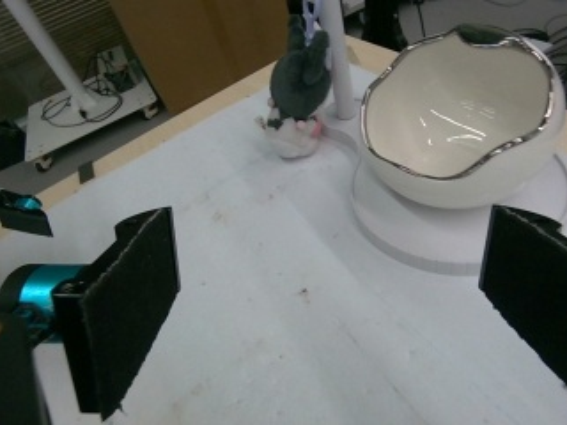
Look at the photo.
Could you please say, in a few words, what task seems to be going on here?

Possibly a robot tabletop pick-and-place task

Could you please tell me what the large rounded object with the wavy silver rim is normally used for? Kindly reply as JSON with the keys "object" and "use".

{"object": "bowl", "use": "holding food or small items"}

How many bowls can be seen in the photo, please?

Just one bowl

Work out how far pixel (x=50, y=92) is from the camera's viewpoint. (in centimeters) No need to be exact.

about 228 cm

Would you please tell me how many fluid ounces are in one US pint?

16 US fluid ounces

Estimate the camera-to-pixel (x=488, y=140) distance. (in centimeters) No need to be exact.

about 31 cm

